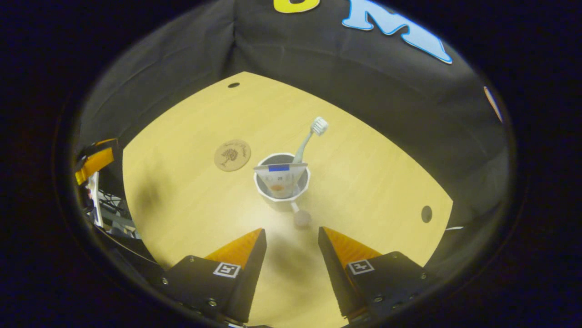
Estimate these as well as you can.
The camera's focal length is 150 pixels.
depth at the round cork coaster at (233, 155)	13 in
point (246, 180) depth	12 in
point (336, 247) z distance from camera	4 in
